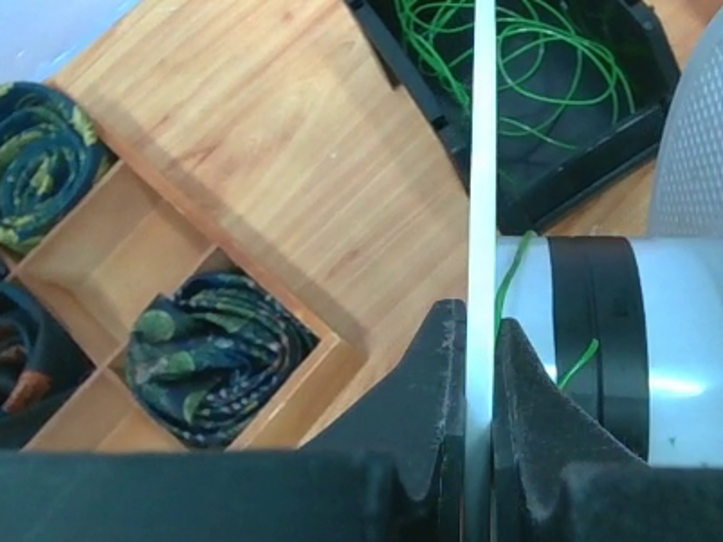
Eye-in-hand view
Which has more distance from the camera: the point at x=332, y=141 or the point at x=570, y=386? Answer: The point at x=332, y=141.
So how far away from us is the point at x=128, y=128 in this picture? Use centimetres. Answer: 53.1 cm.
Estimate the distance from the camera to the point at x=561, y=80. Use centimetres. Answer: 44.1 cm.
